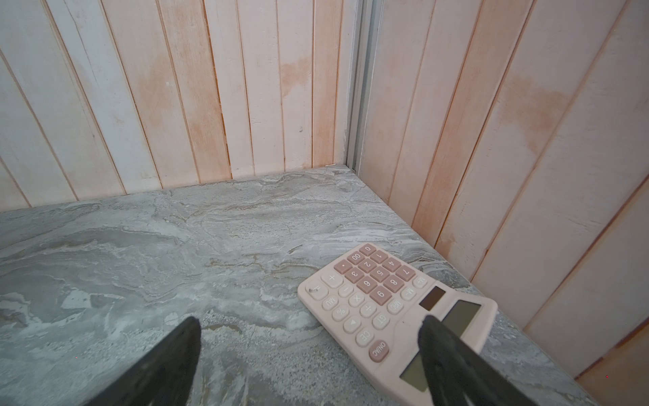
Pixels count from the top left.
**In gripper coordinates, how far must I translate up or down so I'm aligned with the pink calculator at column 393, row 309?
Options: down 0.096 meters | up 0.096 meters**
down 0.096 meters

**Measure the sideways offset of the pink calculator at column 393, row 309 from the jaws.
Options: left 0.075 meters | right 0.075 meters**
right 0.075 meters

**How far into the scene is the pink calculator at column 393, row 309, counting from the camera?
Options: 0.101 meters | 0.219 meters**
0.219 meters

